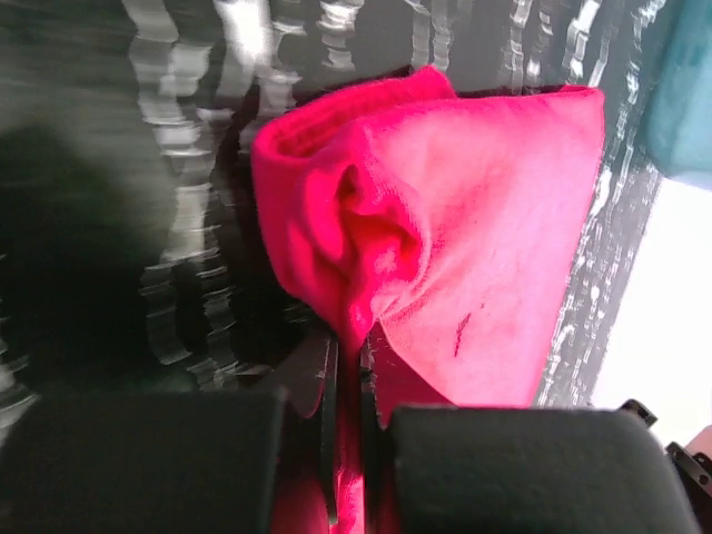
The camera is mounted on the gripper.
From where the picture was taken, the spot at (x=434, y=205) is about 14.2 cm away.
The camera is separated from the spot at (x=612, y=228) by 42.2 cm.
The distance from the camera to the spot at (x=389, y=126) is 11.3 cm.
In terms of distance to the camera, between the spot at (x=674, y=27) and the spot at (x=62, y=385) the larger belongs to the spot at (x=674, y=27).
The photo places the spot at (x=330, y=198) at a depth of 10.1 cm.
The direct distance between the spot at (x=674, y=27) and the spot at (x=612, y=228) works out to 17.4 cm.
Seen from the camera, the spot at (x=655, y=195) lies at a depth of 53.4 cm.
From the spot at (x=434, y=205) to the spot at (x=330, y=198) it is 5.2 cm.
